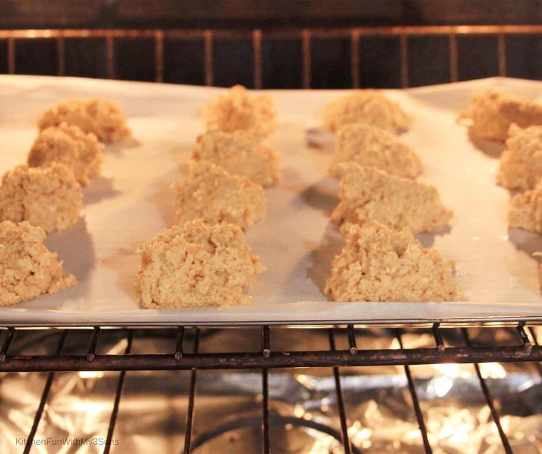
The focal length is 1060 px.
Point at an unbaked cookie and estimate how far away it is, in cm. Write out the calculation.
Position in the image: (389, 268)
Edge pixels: (332, 261), (455, 279)
Size in pixels = sqrt((455 - 332)^2 + (279 - 261)^2) = 124 px
Actual size ≈ 4.6 cm
Depth = focal length * actual size / size in pixels = 1060 * 4.6 / 124 = 39.3 cm
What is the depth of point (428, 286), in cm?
39.0
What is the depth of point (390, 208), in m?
0.440
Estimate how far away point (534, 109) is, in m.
0.504
